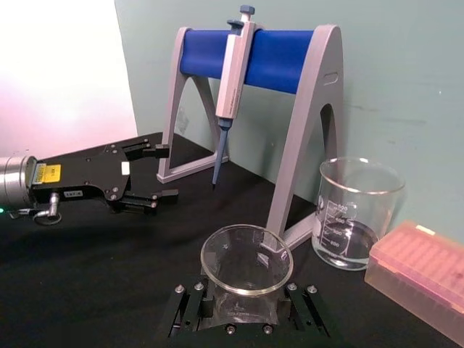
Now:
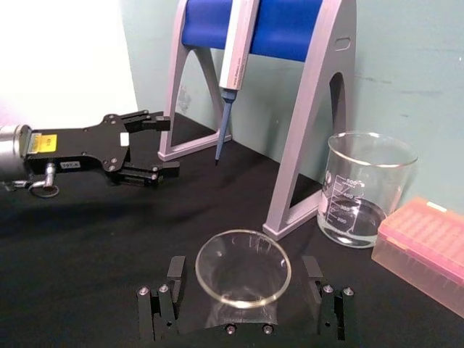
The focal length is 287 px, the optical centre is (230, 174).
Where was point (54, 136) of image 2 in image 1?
[58, 166]
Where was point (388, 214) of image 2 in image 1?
[380, 237]
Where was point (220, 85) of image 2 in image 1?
[216, 113]
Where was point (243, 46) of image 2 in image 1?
[238, 78]
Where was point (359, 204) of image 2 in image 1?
[352, 226]
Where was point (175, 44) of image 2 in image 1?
[174, 73]
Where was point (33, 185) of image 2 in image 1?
[38, 214]
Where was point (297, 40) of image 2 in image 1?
[288, 73]
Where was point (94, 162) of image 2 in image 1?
[96, 190]
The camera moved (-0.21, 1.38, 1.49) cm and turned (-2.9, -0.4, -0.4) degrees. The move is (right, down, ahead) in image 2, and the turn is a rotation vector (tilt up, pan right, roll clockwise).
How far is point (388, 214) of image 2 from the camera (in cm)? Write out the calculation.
In image 1: (380, 237)
Lens distortion: small
With the camera's turn undone = (380, 237) rotated by (2.9, 0.4, 0.4) degrees = (381, 223)
Shift in y = 223 - 214 = 9 px, too small to triangulate
Estimated depth ≈ 32.4 cm
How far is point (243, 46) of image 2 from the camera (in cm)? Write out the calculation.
In image 1: (238, 78)
Lens distortion: small
With the camera's turn undone = (238, 78) rotated by (2.9, 0.4, 0.4) degrees = (241, 62)
Shift in y = 62 - 46 = 16 px
Pixels from centre = 62 - 174 = -112 px
Depth = (focal length · move down - pixels from centre · move ahead) / shift = (287 · 1.38 - (-112) · 1.49) / 16 = (396.06 - (-166.88)) / 16 = 562.94 / 16 = 35.2 cm
